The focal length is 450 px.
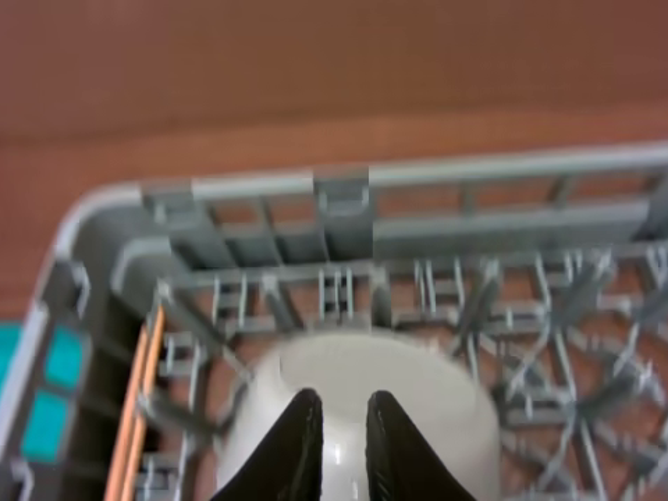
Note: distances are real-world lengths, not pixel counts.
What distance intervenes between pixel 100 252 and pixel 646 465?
1.017 ft

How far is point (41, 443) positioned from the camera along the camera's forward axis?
0.911 ft

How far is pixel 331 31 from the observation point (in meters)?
0.34

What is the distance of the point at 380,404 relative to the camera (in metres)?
0.09

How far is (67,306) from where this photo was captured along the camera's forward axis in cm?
23.5

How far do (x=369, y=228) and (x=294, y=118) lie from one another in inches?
7.52

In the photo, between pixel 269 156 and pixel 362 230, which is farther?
pixel 269 156

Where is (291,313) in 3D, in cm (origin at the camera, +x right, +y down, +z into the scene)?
(-2.3, 3.4, 24.2)

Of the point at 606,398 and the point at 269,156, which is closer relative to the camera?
the point at 606,398

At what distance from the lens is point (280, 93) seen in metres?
0.40

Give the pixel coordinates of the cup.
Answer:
[416,404]

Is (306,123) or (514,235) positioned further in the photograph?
(306,123)

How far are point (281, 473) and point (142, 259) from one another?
0.25 m

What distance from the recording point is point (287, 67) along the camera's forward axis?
0.37m

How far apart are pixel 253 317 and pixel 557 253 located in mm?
203

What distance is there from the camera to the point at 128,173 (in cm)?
40.3

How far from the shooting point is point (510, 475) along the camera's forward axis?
24.0 centimetres

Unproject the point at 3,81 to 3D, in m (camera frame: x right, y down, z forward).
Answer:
(-0.284, -0.145, 0.388)
